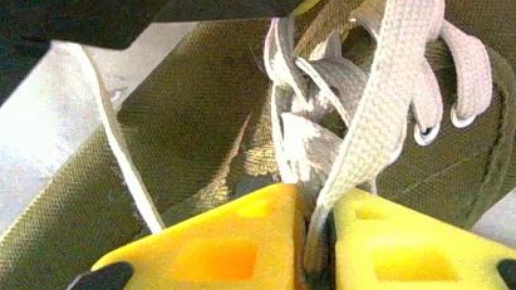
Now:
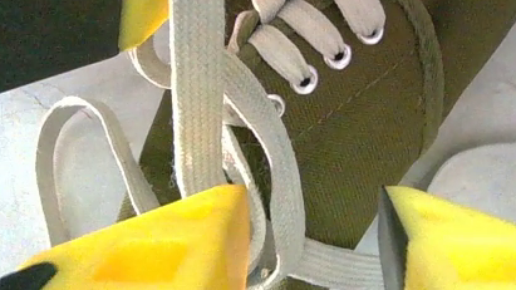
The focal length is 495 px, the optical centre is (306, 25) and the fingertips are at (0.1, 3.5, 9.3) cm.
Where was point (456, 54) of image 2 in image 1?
out of view
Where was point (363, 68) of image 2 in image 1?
[442, 151]
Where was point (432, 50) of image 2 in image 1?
[504, 153]
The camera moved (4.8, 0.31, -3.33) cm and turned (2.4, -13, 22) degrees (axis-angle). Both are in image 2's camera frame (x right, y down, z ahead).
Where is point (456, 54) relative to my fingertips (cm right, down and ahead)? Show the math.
Match in image 1: out of view, so can't triangulate
Estimated depth ~ 14.6 cm
Right of the camera = (x - centre x) * depth / focal length = (456 - 306) * 14.6 / 495 = 4.4 cm
Down from the camera = (y - centre y) * depth / focal length = (54 - 25) * 14.6 / 495 = 0.9 cm
From the fingertips = (right, down, depth) - fingertips = (4.4, 0.9, 14.6) - (0.1, 3.5, 9.3) = (4.3, -2.6, 5.3) cm
Would the fingertips close on that exact spot? no
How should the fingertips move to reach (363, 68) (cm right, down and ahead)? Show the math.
Match in image 1: (442, 151)
Lens distortion: small
Without the rotation = (442, 151) rotated by (-2.4, 13, -22) degrees = (621, 97)
Shift in x = 621 - 363 = 258 px
Pixels from centre = 621 - 306 = 315 px
Depth = (focal length * move right - pixels from centre * move ahead) / shift = (495 * 4.8 - 315 * (-3.33)) / 258 = (2376 - (-1048.95)) / 258 = 3424.95 / 258 = 13.3 cm
Right of the camera = (x - centre x) * depth / focal length = (363 - 306) * 13.3 / 495 = 1.5 cm
Down from the camera = (y - centre y) * depth / focal length = (68 - 25) * 13.3 / 495 = 1.2 cm
From the fingertips = (right, down, depth) - fingertips = (1.5, 1.2, 13.3) - (0.1, 3.5, 9.3) = (1.4, -2.3, 4.0) cm
Would the fingertips close on that exact spot? no
